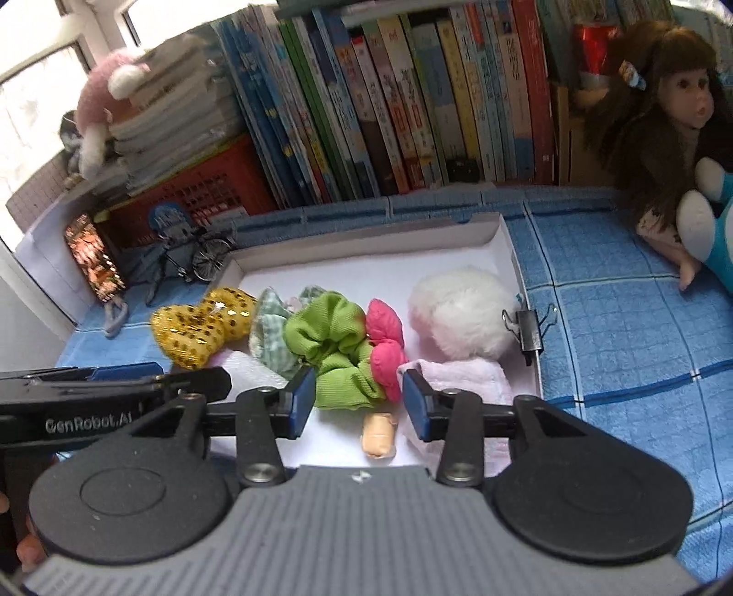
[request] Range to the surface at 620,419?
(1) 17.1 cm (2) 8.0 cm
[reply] 1
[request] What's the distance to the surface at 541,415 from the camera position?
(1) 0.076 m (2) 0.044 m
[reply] 1
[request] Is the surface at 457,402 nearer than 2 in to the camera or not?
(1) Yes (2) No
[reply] 2
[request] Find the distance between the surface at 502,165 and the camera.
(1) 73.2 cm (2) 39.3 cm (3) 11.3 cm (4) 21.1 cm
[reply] 2
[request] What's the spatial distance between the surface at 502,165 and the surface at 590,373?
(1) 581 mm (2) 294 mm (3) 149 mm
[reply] 2
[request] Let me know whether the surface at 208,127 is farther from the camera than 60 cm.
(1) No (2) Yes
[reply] 1
